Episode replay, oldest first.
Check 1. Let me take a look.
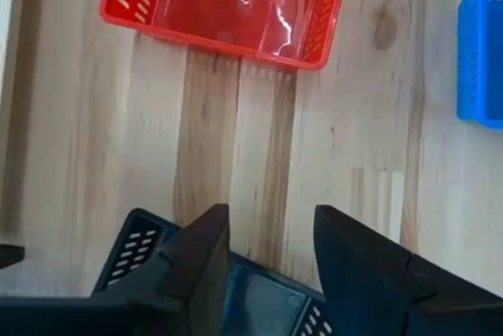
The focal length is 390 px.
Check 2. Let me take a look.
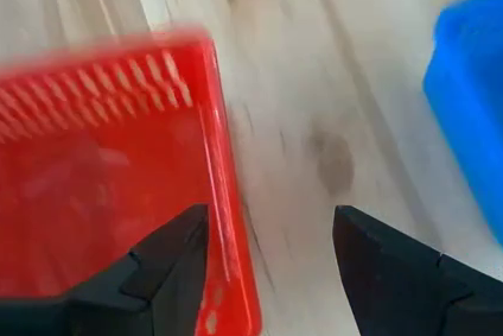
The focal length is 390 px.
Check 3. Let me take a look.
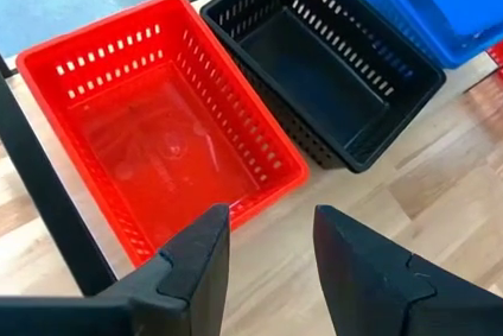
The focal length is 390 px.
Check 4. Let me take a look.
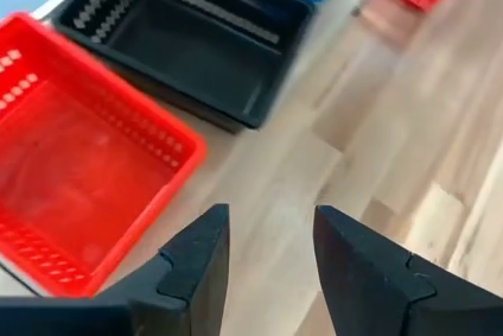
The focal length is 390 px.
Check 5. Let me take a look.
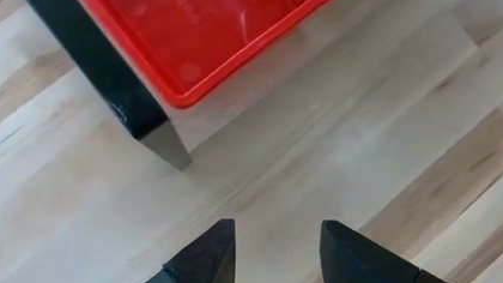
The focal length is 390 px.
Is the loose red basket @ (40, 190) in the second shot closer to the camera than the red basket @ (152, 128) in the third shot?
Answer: Yes.
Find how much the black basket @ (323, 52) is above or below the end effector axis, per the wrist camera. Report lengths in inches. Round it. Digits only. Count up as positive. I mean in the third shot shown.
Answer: 1
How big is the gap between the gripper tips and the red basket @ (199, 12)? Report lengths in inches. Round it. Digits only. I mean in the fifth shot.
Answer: 7
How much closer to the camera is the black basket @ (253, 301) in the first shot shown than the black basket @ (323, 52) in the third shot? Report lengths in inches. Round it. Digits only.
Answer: 2
